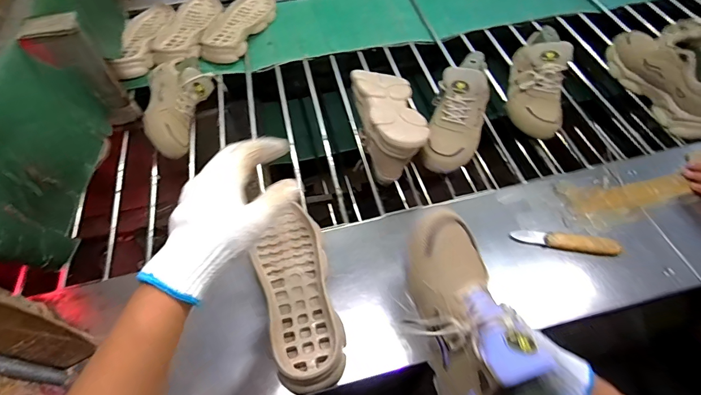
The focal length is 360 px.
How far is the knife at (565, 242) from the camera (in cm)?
58.5
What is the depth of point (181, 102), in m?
0.756
